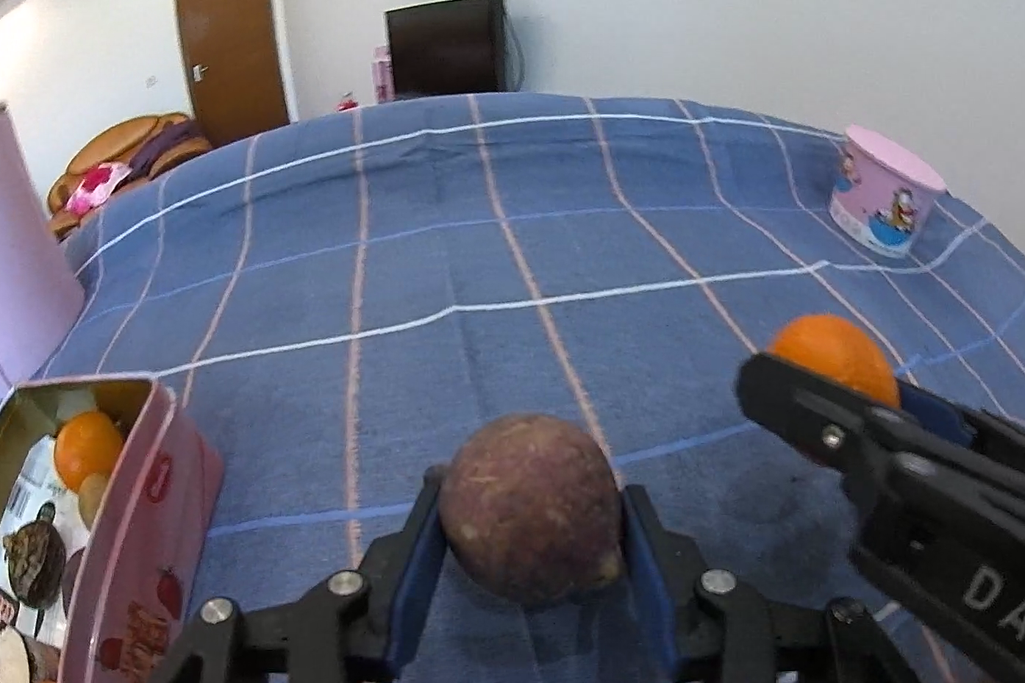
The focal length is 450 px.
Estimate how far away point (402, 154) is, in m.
0.277
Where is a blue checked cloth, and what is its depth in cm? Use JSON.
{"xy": [346, 290], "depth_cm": 22.1}
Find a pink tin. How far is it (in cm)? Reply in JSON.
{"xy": [885, 193], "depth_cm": 24.7}
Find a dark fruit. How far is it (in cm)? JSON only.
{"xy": [530, 512], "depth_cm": 9.0}
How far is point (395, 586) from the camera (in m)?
0.076
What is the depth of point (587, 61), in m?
1.129
